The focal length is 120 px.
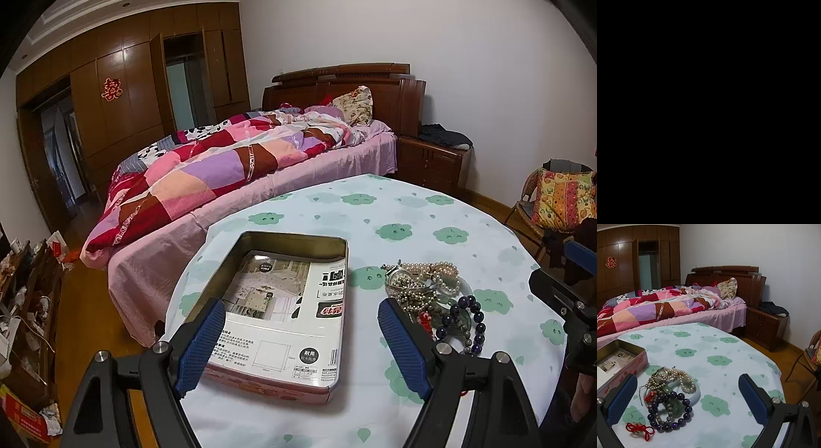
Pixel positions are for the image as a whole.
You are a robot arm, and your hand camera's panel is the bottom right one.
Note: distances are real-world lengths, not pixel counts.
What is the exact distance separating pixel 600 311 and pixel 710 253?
241.2 centimetres

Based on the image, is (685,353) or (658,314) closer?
(685,353)

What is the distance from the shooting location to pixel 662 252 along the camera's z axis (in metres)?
2.67

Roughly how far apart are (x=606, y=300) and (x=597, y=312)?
15.91 inches

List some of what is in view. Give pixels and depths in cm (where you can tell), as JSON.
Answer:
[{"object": "red knotted cord", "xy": [639, 429]}, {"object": "dark purple bead bracelet", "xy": [671, 411]}, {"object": "bed", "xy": [659, 312], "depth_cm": 100.8}, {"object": "nightstand", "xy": [765, 324], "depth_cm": 144.5}]

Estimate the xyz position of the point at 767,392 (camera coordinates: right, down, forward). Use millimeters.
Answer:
(141, 124, 236)

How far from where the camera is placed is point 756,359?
1.137 feet

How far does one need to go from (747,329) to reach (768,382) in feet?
4.96

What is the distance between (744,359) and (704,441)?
0.25 metres

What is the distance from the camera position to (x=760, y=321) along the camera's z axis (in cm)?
150.9

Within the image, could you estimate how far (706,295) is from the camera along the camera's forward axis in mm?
1534

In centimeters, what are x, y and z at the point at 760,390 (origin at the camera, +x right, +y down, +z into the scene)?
(4.0, 4.0, 7.9)

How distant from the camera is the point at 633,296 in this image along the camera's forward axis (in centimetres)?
171.9

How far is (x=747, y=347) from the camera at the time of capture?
15.91 inches

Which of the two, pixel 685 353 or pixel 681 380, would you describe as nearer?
pixel 681 380

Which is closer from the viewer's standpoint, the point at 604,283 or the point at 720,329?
the point at 720,329

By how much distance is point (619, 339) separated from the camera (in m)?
0.33

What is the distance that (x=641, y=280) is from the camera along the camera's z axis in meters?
3.25
